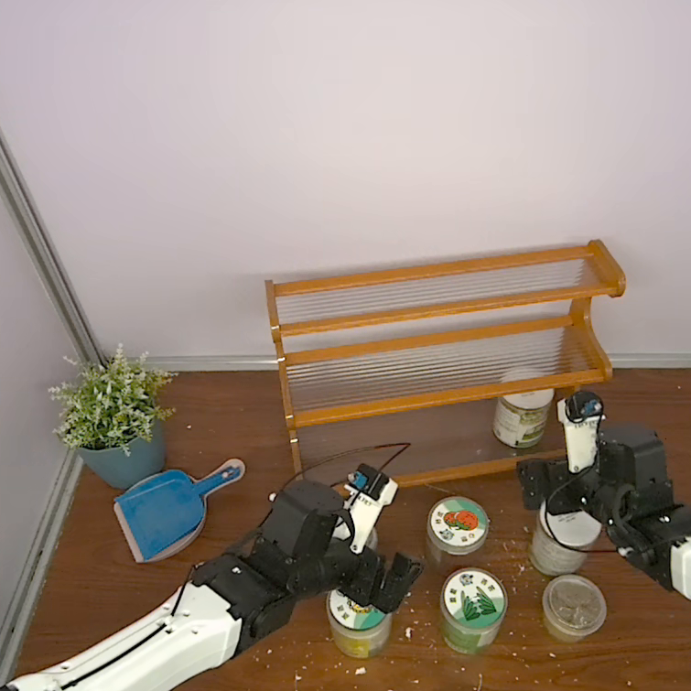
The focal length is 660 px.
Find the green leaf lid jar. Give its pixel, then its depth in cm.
(473, 601), 84.5 cm
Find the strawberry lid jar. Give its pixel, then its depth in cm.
(456, 525), 91.6 cm
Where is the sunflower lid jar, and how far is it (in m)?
(357, 631), 0.827 m
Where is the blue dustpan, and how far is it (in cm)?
(159, 512), 102.8 cm
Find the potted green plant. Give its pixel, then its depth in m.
(113, 411), 0.972 m
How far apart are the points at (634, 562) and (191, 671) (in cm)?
42.4
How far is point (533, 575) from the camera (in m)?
0.965
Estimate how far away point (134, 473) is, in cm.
104.7
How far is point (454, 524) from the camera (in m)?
0.917
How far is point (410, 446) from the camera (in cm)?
68.2
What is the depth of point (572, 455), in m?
0.793
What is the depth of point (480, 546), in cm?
90.2
